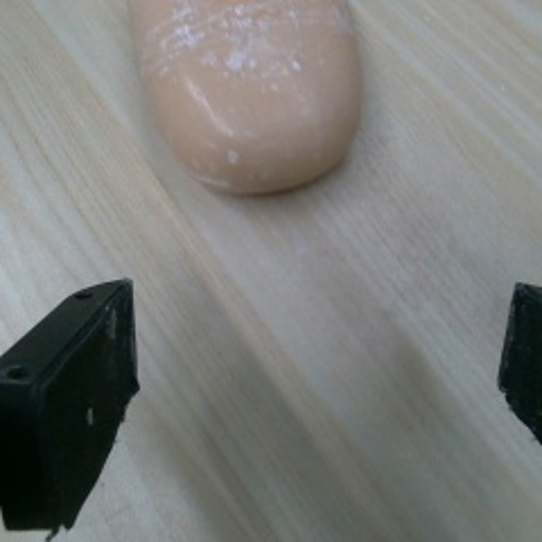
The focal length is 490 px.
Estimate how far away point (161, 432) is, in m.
0.123
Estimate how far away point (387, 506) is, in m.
0.119
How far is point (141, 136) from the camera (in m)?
0.142
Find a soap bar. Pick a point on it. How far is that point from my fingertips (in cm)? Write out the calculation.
Where the fingertips would meet: at (309, 299), depth ~ 11.2 cm
Soap bar: at (249, 86), depth ~ 11.6 cm
Forward = object depth - fingertip depth = 11.6 - 11.2 = 0.4 cm
Right of the fingertips ~ -1.4 cm
Down from the fingertips ~ -5.0 cm
Straight-line distance = sqrt(forward**2 + right**2 + down**2) = sqrt(0.4**2 + (-1.4)**2 + (-5.0)**2) = 5.2 cm
